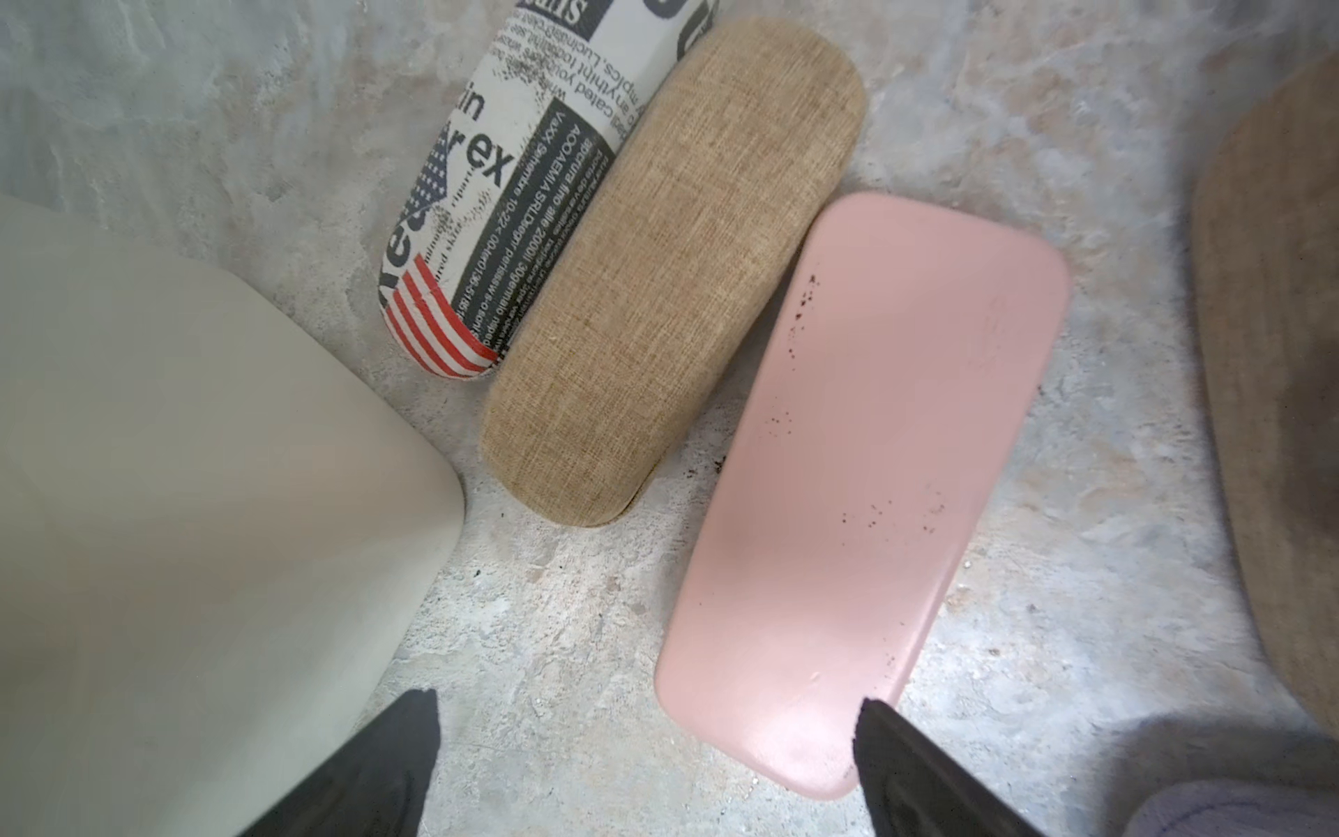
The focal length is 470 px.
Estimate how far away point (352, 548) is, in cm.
14.1
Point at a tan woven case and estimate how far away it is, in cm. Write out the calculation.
Pixel: (713, 193)
Opposite edges: (584, 218), (754, 319)
Size in the image = √((754 - 584)² + (319 - 218)²) = 198 px
Actual size ≈ 5.6 cm
Depth = focal length · actual size / size in the image = 470 · 5.6 / 198 = 13.3 cm
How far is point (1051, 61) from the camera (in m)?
0.134
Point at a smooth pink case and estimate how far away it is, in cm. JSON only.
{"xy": [923, 312], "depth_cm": 12.1}
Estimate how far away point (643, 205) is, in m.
0.129
